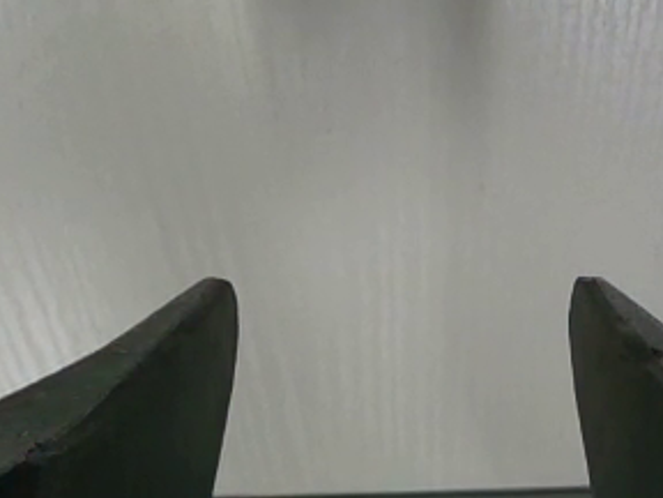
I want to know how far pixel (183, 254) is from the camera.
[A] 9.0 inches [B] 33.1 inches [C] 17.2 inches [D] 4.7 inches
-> [A]
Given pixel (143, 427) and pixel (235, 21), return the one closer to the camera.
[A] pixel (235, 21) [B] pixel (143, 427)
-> [B]
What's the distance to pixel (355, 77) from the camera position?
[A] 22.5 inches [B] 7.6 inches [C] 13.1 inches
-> [B]
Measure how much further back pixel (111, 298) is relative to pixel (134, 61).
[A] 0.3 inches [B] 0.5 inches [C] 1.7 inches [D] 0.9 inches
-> [C]
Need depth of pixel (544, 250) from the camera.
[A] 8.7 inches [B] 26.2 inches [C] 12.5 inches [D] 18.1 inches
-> [A]
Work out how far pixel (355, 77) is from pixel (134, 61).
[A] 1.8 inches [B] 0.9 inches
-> [A]
